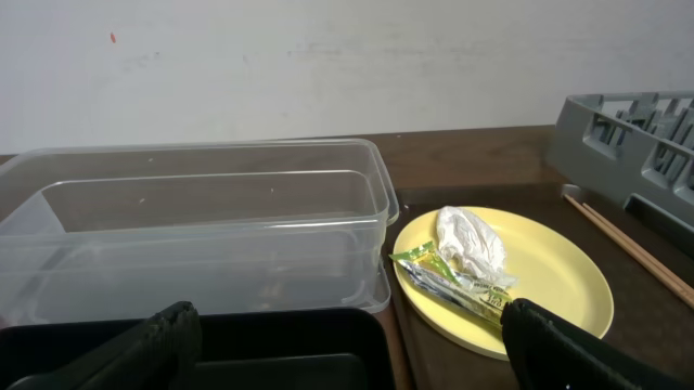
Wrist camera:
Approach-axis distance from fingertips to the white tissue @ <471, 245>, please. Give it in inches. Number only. 8
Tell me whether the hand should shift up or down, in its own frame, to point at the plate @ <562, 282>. down
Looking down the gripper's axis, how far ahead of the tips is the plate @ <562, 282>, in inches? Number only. 7
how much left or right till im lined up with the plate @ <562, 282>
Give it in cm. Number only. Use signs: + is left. -20
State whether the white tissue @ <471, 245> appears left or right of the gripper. right
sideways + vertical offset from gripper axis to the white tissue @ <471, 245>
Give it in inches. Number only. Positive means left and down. -5, 5
